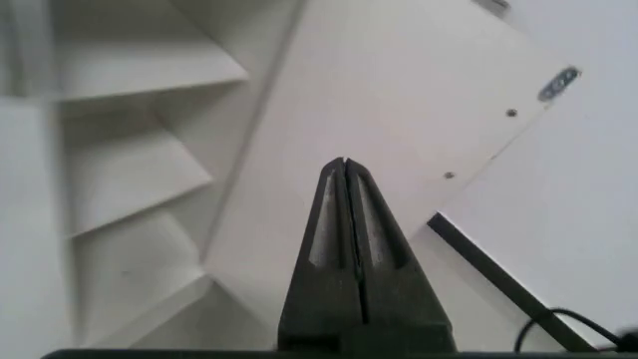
**Question:** How far into the scene is the spot at pixel [602, 264], counting from the camera? Answer in centimeters.
**Answer:** The camera is 85.6 cm from the spot at pixel [602, 264].

